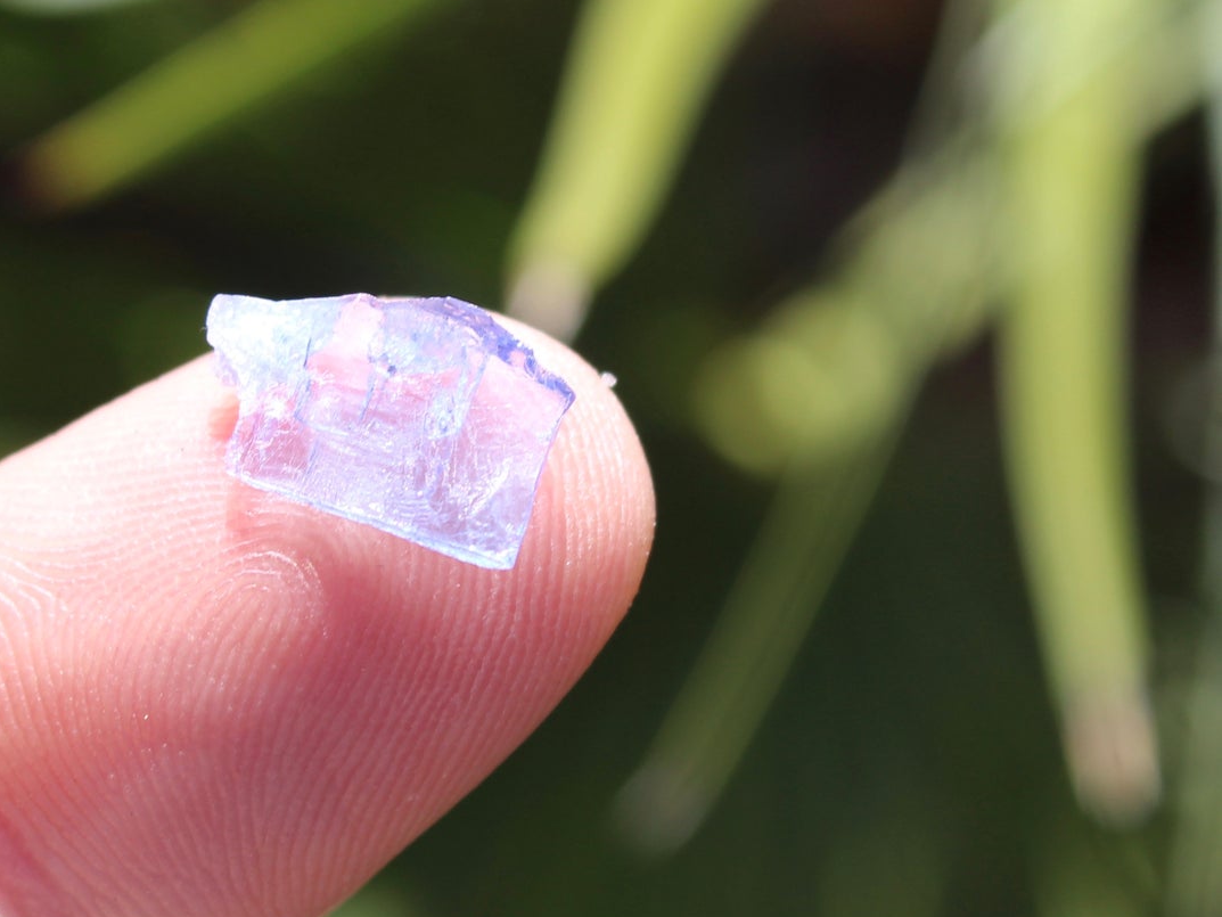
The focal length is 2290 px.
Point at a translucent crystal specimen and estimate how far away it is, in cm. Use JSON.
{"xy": [390, 416], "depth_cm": 7.1}
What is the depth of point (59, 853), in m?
0.073
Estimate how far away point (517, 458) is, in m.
0.069
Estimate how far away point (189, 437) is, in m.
0.071
